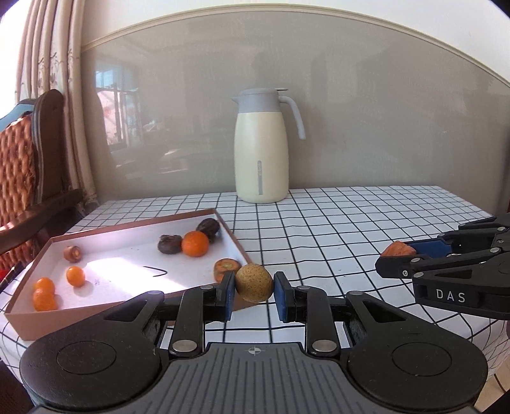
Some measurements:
(1) Tell me if the round yellow-green speckled fruit near [254, 281] would slide into a 5.6 cm opening without touching the sides.
Solution: Yes
(2) I'm about to grab the orange fruit near [195, 242]. How wide is it in centimeters?
Solution: Best guess: 4.3 cm.
(3) Which one's further back, the round yellow-green speckled fruit near [254, 281] or the orange fruit near [195, 242]?
Solution: The orange fruit is deeper.
(4) Say the depth of the dark fruit near [169, 245]. (in centimeters)
Solution: Depth: 35.7 cm.
